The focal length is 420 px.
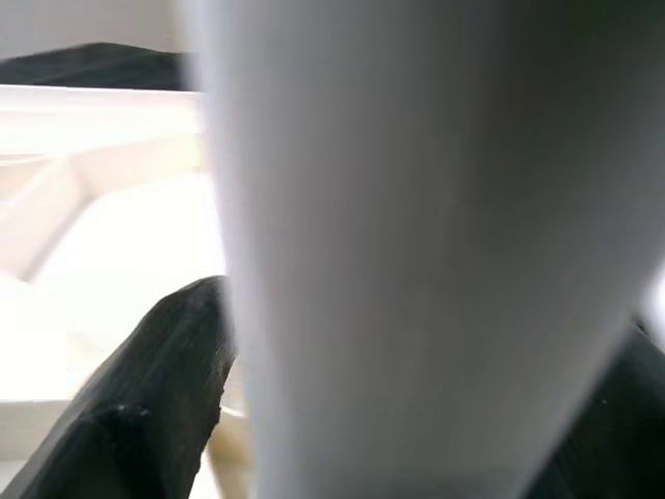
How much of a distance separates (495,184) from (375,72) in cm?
1.5

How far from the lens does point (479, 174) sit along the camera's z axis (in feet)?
0.131

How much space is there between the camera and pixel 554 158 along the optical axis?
0.135ft

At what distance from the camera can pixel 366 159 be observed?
4.1 centimetres

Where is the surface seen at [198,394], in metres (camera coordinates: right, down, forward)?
(-0.021, 0.024, 0.066)

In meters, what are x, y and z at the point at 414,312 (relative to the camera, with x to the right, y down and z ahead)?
(0.009, 0.008, 0.046)

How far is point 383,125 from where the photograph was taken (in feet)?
0.131

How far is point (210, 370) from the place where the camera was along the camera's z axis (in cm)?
6.9

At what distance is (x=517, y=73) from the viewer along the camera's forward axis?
37mm

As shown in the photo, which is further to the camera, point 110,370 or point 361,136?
point 110,370

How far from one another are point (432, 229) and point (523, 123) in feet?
0.041

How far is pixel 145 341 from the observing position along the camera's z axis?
0.217 ft

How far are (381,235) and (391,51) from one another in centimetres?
1.7

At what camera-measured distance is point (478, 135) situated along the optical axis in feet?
0.126

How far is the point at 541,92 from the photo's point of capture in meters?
0.038

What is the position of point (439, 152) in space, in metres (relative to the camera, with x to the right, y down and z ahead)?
(0.010, -0.008, 0.039)

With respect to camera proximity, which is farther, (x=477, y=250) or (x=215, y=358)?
(x=215, y=358)

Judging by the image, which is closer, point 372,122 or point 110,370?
point 372,122

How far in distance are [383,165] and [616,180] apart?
0.031 meters
